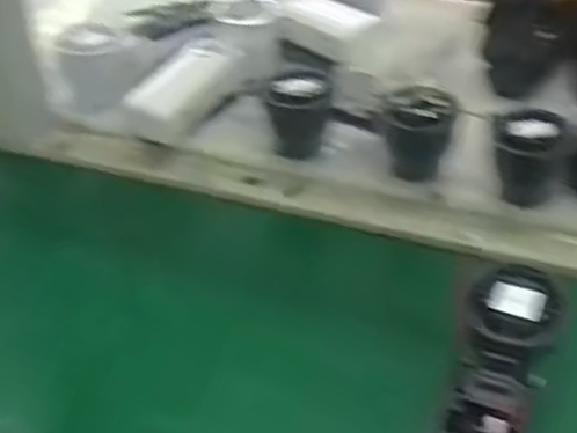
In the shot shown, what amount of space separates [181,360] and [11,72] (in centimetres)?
27.2

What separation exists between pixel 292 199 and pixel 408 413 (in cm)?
16.7

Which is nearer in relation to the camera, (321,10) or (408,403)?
(408,403)

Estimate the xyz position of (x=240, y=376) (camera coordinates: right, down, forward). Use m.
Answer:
(-0.028, 0.094, 0.519)

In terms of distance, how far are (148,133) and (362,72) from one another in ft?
0.576

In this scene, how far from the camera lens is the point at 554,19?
685 mm

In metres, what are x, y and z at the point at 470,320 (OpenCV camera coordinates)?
(0.099, 0.056, 0.476)

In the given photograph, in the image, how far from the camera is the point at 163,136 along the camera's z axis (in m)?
0.640

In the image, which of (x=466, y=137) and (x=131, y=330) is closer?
(x=131, y=330)

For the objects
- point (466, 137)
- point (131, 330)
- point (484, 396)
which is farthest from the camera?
point (466, 137)

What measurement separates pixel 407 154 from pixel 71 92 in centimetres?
28.2

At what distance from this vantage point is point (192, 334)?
521 millimetres

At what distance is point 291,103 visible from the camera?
60.3 cm

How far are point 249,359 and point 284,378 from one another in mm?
24

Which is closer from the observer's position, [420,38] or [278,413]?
[278,413]

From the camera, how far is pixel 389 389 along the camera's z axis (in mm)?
537

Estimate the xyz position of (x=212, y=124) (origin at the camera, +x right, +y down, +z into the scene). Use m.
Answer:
(-0.058, -0.071, 0.659)

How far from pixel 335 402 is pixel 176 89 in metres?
0.260

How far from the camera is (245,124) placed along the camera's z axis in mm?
667

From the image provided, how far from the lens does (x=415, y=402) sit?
53.9 centimetres

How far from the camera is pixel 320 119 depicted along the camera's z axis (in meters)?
0.619

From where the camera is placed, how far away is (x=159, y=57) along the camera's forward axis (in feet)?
2.231

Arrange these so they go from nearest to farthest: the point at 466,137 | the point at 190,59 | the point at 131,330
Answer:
the point at 131,330
the point at 466,137
the point at 190,59
